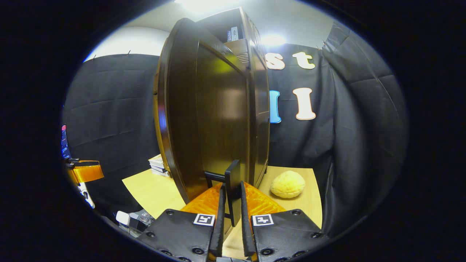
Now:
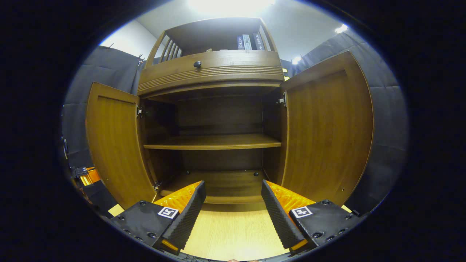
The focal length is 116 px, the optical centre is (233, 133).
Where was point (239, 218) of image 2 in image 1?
hidden
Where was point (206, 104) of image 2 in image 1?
hidden
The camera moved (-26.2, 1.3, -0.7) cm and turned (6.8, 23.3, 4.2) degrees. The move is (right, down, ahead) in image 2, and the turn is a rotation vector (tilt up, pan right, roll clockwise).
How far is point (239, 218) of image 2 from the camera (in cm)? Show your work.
Match in image 1: hidden, so can't triangulate
Depth by eye ≈ 38.4 cm
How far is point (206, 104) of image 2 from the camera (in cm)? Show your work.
Match in image 1: hidden, so can't triangulate
Depth by eye ≈ 67.5 cm
